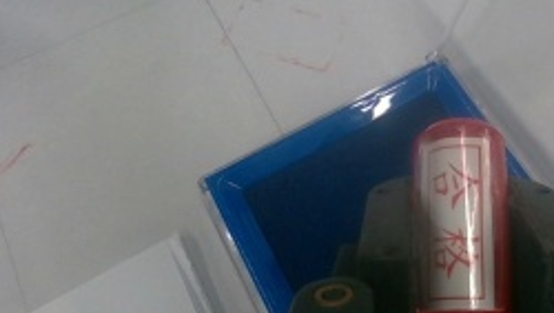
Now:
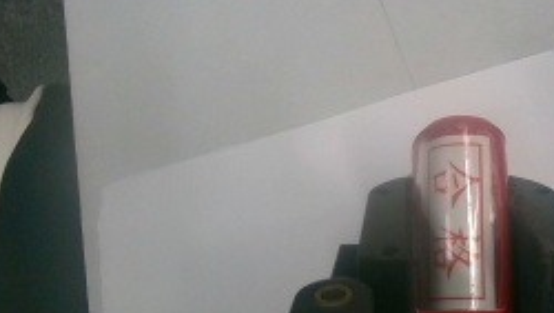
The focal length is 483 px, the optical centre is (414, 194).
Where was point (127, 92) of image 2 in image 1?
out of view
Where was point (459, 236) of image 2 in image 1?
moved
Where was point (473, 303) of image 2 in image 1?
moved
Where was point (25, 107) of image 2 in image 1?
out of view
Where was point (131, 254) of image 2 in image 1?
out of view
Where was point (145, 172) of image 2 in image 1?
out of view
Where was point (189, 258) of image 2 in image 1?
out of view
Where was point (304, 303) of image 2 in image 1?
on the gripper
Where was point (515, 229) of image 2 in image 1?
on the gripper
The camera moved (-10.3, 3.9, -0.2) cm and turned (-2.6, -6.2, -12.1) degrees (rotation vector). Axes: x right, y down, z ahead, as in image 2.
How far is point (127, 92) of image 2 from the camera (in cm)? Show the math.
In image 1: out of view, so can't triangulate
Depth by eye: about 15.7 cm
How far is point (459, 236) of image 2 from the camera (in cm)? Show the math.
In image 1: it moved, so can't triangulate
Depth by eye: about 9.2 cm
